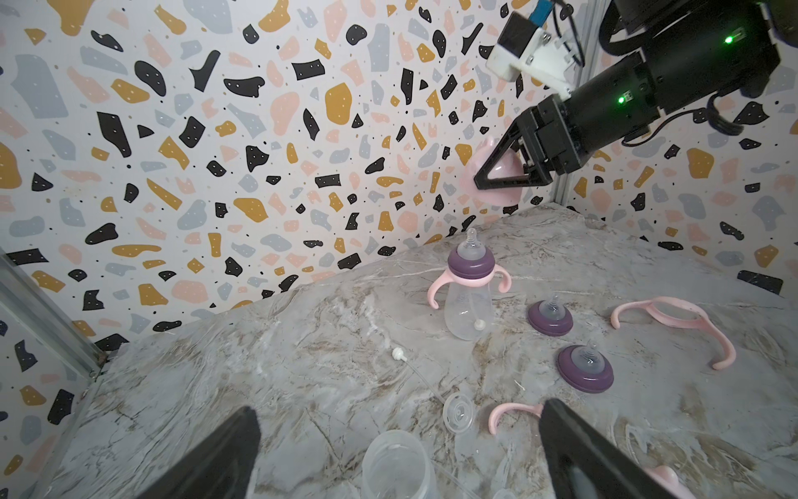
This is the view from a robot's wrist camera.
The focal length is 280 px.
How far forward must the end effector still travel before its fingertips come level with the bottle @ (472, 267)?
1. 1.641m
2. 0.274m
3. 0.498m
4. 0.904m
2
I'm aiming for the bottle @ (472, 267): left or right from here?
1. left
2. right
2
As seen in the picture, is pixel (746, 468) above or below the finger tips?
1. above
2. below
2
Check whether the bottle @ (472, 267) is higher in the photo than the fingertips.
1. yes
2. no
1
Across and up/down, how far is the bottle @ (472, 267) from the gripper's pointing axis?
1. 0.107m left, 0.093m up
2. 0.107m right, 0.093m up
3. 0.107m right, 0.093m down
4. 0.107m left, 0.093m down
3
